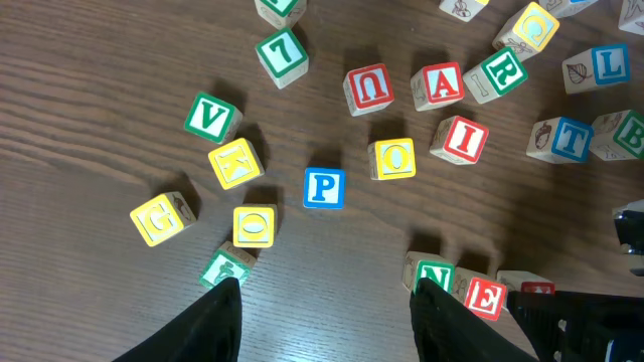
The estimated width of the yellow-topped end cube seen at (254, 224) is 3.1 cm.
Width-wise, the yellow cube seen at (162, 216) comes in at 3.9 cm.
Measured in 3D, the distance from the yellow cube seen at (162, 216) to the yellow-topped end cube seen at (254, 224) is 6.7 cm.
From the viewpoint of this photo, the green-topped cube seen at (283, 55) is 24.2 cm away.
